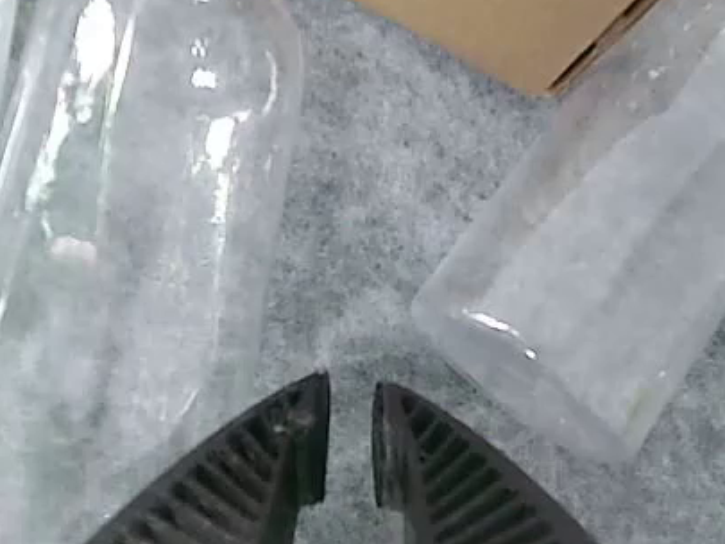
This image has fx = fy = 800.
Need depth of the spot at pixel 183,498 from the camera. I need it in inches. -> ~4.1 inches
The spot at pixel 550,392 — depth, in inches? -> ~5.8 inches
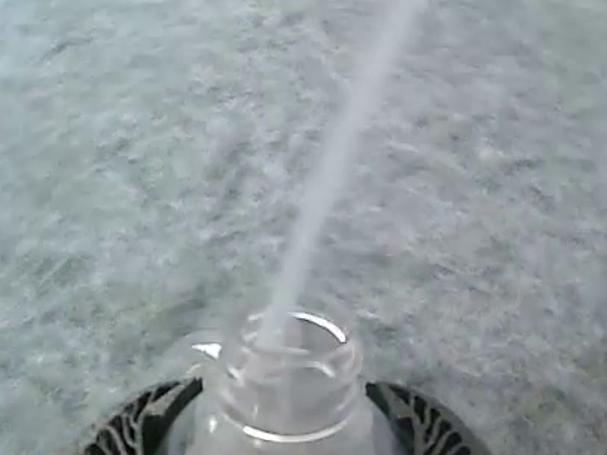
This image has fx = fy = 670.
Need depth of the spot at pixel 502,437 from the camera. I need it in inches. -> ~8.2 inches
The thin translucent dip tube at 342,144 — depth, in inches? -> ~11.0 inches
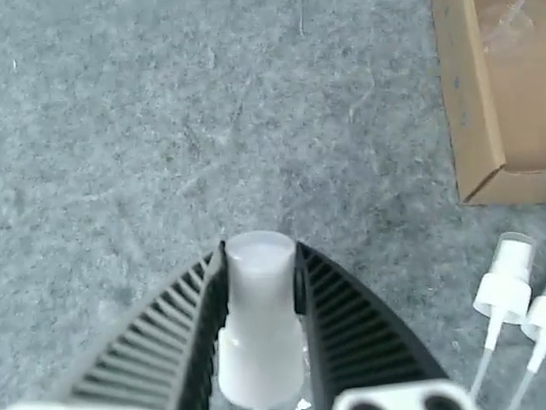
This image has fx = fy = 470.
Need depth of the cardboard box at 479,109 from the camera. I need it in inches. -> ~9.2 inches
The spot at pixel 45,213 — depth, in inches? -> ~11.5 inches
